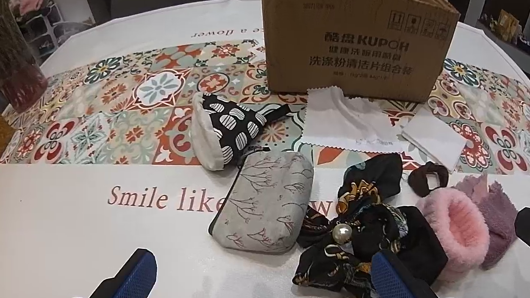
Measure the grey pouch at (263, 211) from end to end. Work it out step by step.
Real size ≈ 10.1 cm
Edge pixels: (243, 250), (295, 151)
Apparent size = √((295 - 243)² + (250 - 151)²) = 112 px
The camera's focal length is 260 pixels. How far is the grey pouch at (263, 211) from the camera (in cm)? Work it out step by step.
Depth = focal length × real size / apparent size = 260 × 10.1 / 112 = 23.4 cm
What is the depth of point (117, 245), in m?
0.236
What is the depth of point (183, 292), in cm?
20.9
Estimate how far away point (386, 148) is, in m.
0.280
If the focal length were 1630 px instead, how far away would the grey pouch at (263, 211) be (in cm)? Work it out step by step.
Depth = focal length × real size / apparent size = 1630 × 10.1 / 112 = 147.0 cm
